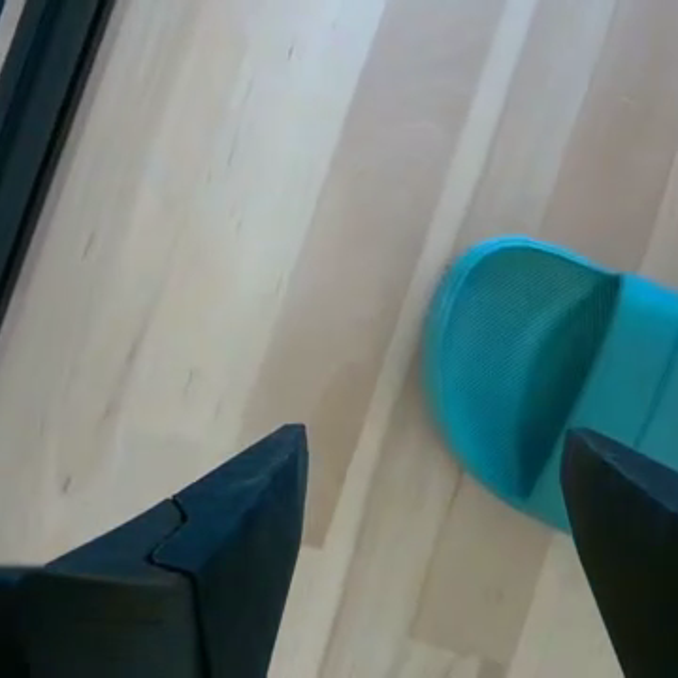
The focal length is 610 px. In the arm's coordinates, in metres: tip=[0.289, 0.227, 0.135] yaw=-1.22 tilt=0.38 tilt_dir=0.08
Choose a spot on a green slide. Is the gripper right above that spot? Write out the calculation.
Green slide: pixel (622, 403)
Where the gripper would land: (370, 398)
Error right in the picture ≈ 0.087 m
Error up in the picture ≈ -0.001 m
Picture right, in the arm's axes = (cos(yaw), sin(yaw)) = (cos(-1.22), sin(-1.22)) = (0.344, -0.939)
Picture up, in the arm's axes = (-sin(yaw), cos(yaw)) = (0.939, 0.344)
Move = error right × picture right + error up × picture up = 0.087 × (0.344, -0.939) + (-0.001) × (0.939, 0.344) = (0.029, -0.082) m
New position = tip + move = (0.289, 0.227) + (0.029, -0.082) = (0.318, 0.145) m
Length of the move = √(0.029² + (-0.082)²) = 0.087 m
Lined up (within 0.02 m)? 0.087 ≥ 0.02, so no
